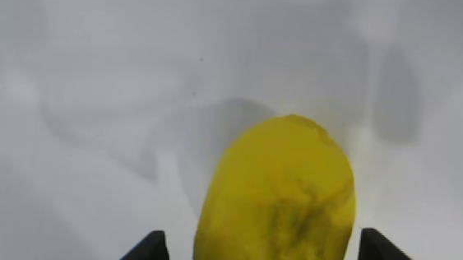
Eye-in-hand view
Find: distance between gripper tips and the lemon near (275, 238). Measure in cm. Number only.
1.4
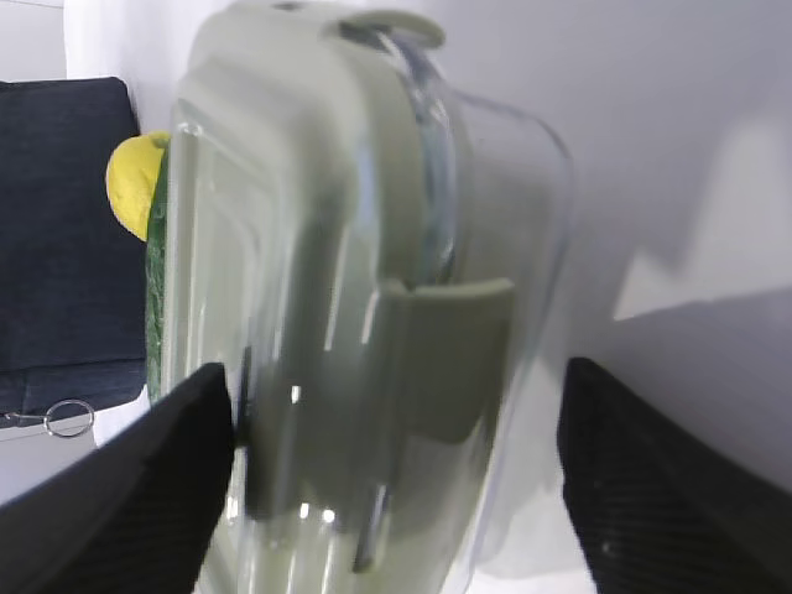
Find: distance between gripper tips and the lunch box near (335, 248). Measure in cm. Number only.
4.6
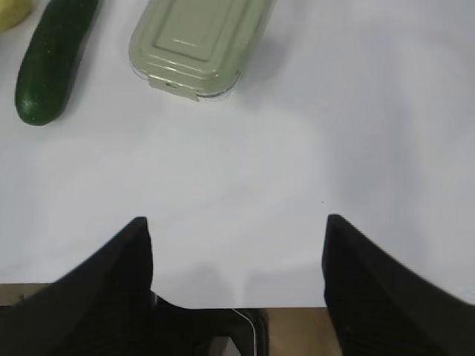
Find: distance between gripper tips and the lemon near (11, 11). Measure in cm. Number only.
39.9
